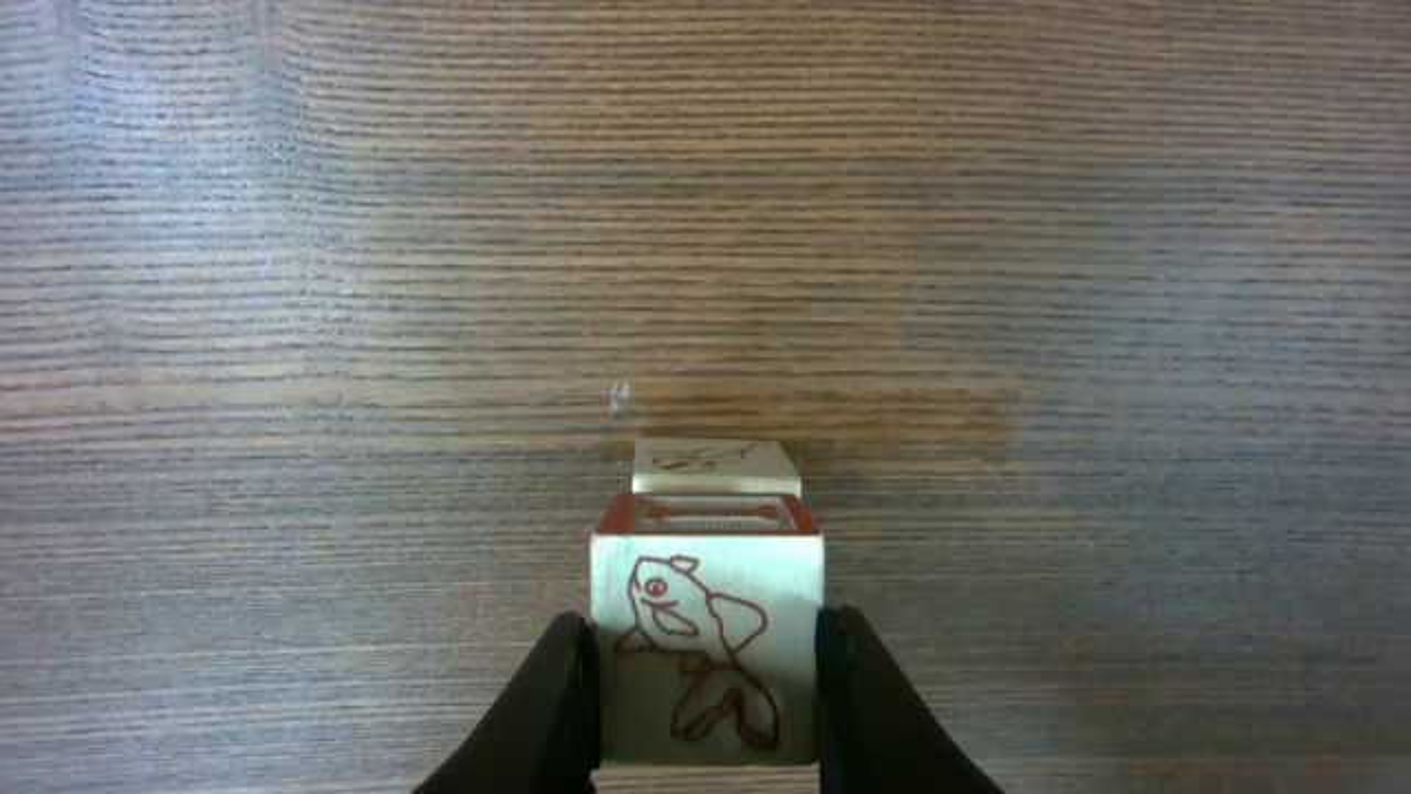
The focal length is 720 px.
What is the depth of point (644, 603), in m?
0.091
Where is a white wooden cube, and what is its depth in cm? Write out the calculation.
Position in the image: (708, 561)
Endpoints: (594, 629), (814, 629)
Apparent span = 814 − 594 = 220 px
True span ≈ 2.8 cm
Depth = focal length × true span ÷ apparent span = 720 × 2.8 ÷ 220 = 9.2 cm
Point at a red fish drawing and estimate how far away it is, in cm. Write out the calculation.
Position in the image: (697, 625)
Endpoints: (695, 559), (695, 739)
Apparent span = 739 − 559 = 180 px
True span ≈ 2.3 cm
Depth = focal length × true span ÷ apparent span = 720 × 2.3 ÷ 180 = 9.2 cm
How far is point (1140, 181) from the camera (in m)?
0.153
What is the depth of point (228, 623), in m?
0.157
